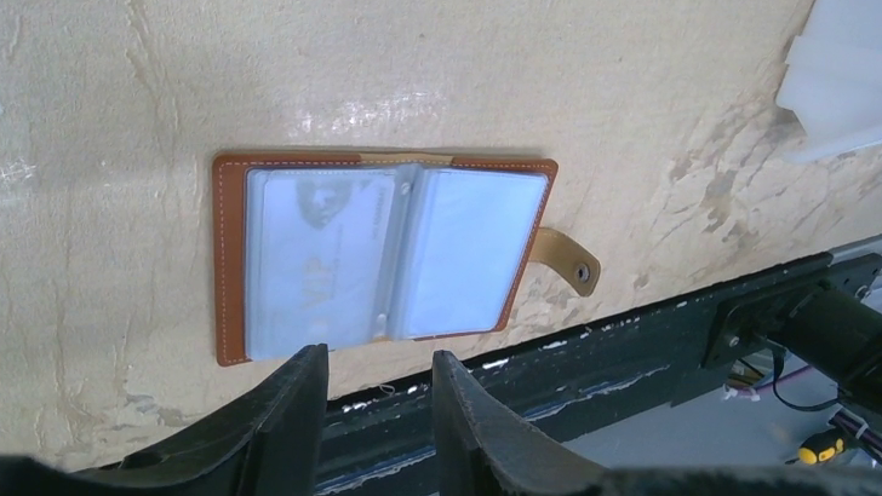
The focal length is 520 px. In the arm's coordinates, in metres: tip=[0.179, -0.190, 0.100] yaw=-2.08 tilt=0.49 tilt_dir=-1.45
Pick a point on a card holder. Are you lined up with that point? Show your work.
Card holder: at (371, 243)
Going straight down, the gripper lands at: (304, 230)
Offset right in the image ≈ 0.029 m
Offset up in the image ≈ -0.013 m
Image right, in the arm's axes = (cos(yaw), sin(yaw)) = (cos(-2.08), sin(-2.08)) = (-0.487, -0.873)
Image up, in the arm's axes = (-sin(yaw), cos(yaw)) = (0.873, -0.487)
Move = offset right × image right + offset up × image up = 0.029 × (-0.487, -0.873) + (-0.013) × (0.873, -0.487) = (-0.025, -0.019) m
New position = tip + move = (0.179, -0.190) + (-0.025, -0.019) = (0.154, -0.209) m
Distance to move = √((-0.025)² + (-0.019)²) = 0.031 m
Lined up (within 0.02 m)? 0.031 ≥ 0.02, so no
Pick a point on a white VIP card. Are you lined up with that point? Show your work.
White VIP card: at (318, 240)
Going straight down, the gripper lands at: (304, 230)
Offset right in the image ≈ 0.005 m
Offset up in the image ≈ -0.005 m
Image right, in the arm's axes = (cos(yaw), sin(yaw)) = (cos(-2.08), sin(-2.08)) = (-0.487, -0.873)
Image up, in the arm's axes = (-sin(yaw), cos(yaw)) = (0.873, -0.487)
Move = offset right × image right + offset up × image up = 0.005 × (-0.487, -0.873) + (-0.005) × (0.873, -0.487) = (-0.007, -0.002) m
New position = tip + move = (0.179, -0.190) + (-0.007, -0.002) = (0.172, -0.192) m
Distance to move = √((-0.007)² + (-0.002)²) = 0.007 m
Lined up (within 0.02 m)? 0.007 < 0.02, so yes
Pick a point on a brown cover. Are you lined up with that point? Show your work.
Brown cover: at (233, 163)
Going straight down, the gripper lands at: (304, 230)
Offset right in the image ≈ -0.023 m
Offset up in the image ≈ 0.031 m
Image right, in the arm's axes = (cos(yaw), sin(yaw)) = (cos(-2.08), sin(-2.08)) = (-0.487, -0.873)
Image up, in the arm's axes = (-sin(yaw), cos(yaw)) = (0.873, -0.487)
Move = offset right × image right + offset up × image up = -0.023 × (-0.487, -0.873) + 0.031 × (0.873, -0.487) = (0.038, 0.005) m
New position = tip + move = (0.179, -0.190) + (0.038, 0.005) = (0.217, -0.185) m
Distance to move = √(0.038² + 0.005²) = 0.038 m
Lined up (within 0.02 m)? 0.038 ≥ 0.02, so no
